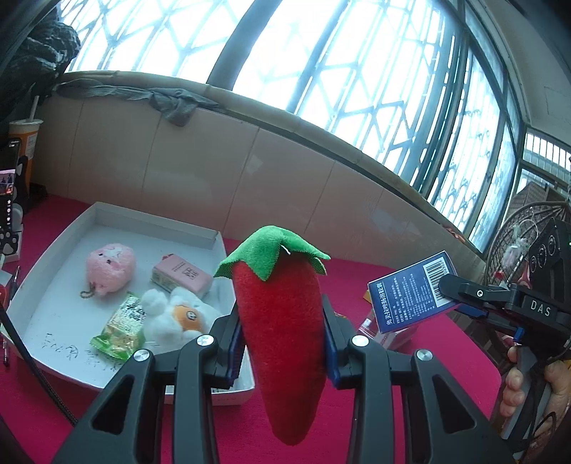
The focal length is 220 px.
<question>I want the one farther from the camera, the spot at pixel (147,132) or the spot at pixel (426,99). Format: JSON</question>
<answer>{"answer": "spot at pixel (426,99)"}</answer>
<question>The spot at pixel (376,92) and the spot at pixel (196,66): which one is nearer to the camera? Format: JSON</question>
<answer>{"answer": "spot at pixel (196,66)"}</answer>
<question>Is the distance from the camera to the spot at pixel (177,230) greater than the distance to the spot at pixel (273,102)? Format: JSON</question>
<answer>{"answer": false}</answer>
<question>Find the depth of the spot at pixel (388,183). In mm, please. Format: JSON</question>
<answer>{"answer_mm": 626}</answer>
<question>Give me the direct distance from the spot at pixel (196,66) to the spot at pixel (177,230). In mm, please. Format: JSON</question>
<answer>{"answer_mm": 480}</answer>
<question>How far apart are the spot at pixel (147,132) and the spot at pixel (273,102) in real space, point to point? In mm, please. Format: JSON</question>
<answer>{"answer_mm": 388}</answer>
